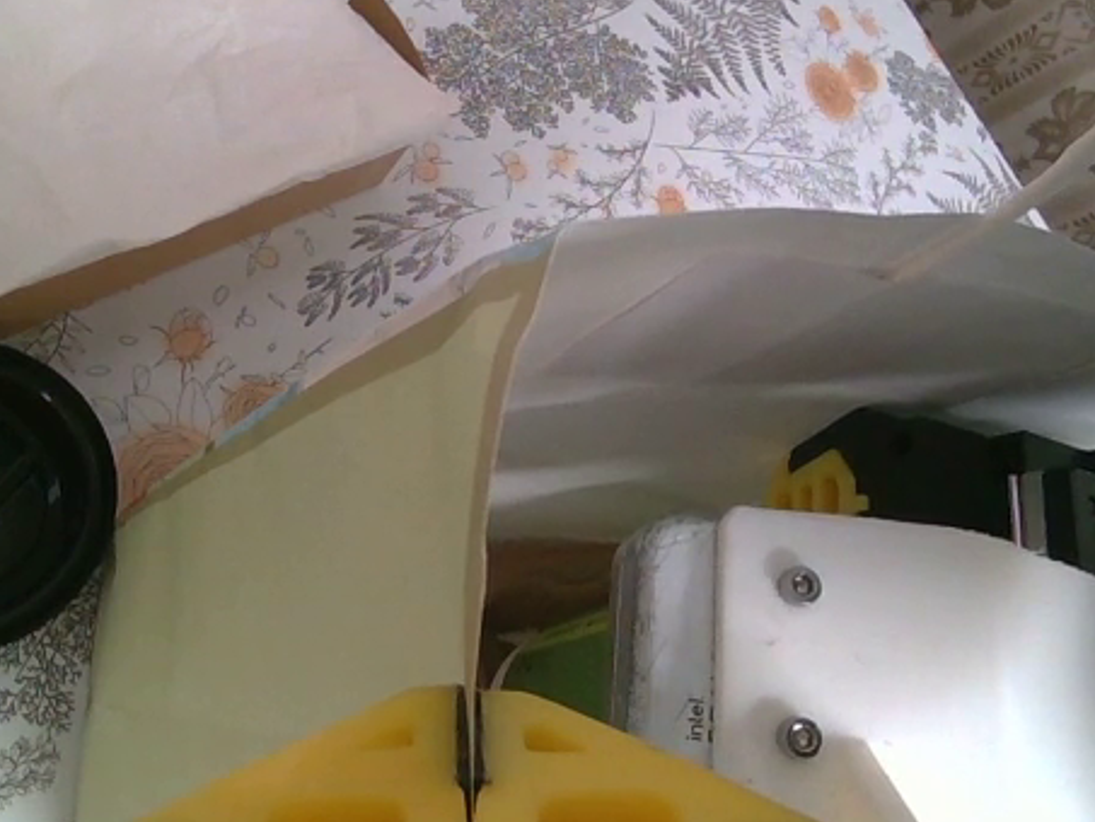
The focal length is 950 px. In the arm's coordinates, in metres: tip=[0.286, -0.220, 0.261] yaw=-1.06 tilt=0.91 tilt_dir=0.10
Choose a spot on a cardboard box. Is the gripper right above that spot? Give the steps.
Cardboard box: at (32, 305)
Going straight down, the gripper lands at: (117, 745)
Offset right in the picture ≈ -0.044 m
Offset up in the picture ≈ 0.131 m
Picture right, in the arm's axes = (cos(yaw), sin(yaw)) = (cos(-1.06), sin(-1.06)) = (0.489, -0.872)
Picture up, in the arm's axes = (-sin(yaw), cos(yaw)) = (0.872, 0.489)
Move = offset right × picture right + offset up × picture up = -0.044 × (0.489, -0.872) + 0.131 × (0.872, 0.489) = (0.093, 0.102) m
Target = tip + move = (0.286, -0.220) + (0.093, 0.102) = (0.379, -0.118) m
Distance to move = √(0.093² + 0.102²) = 0.138 m
Lined up (within 0.02 m)? 0.138 ≥ 0.02, so no
